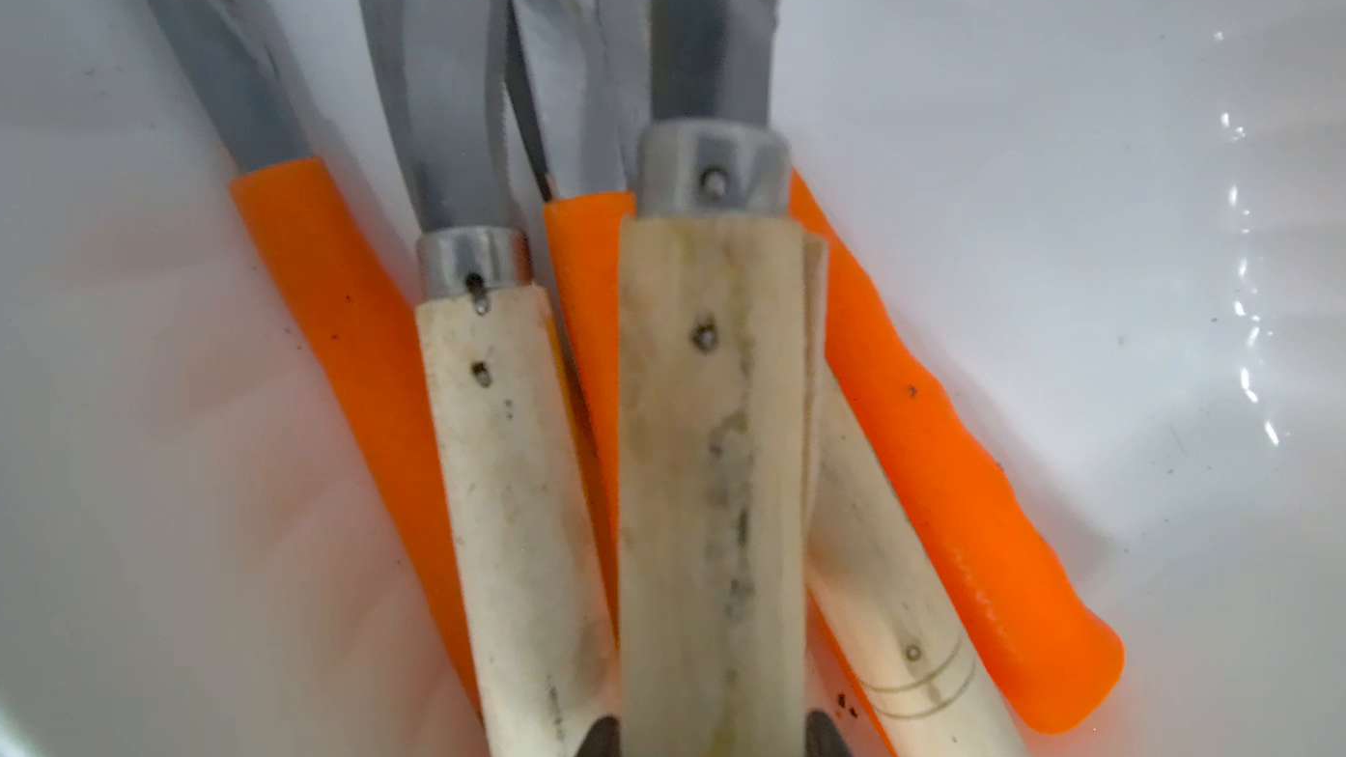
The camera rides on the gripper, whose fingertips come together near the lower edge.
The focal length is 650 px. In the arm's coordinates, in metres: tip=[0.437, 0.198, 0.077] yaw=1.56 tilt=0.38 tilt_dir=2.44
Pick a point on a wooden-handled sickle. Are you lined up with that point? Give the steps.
Wooden-handled sickle: at (713, 454)
Where the gripper would land: (717, 750)
Error right in the picture ~ -0.008 m
Error up in the picture ~ 0.048 m
Picture right, in the arm's axes = (cos(yaw), sin(yaw)) = (cos(1.56), sin(1.56)) = (0.011, 1.000)
Picture up, in the arm's axes = (-sin(yaw), cos(yaw)) = (-1.000, 0.011)
Move = error right * picture right + error up * picture up = -0.008 * (0.011, 1.000) + 0.048 * (-1.000, 0.011) = (-0.048, -0.007) m
New position = tip + move = (0.437, 0.198) + (-0.048, -0.007) = (0.389, 0.191) m
Length of the move = sqrt((-0.048)**2 + (-0.007)**2) = 0.049 m
Lined up (within 0.02 m)? 0.049 >= 0.02, so no
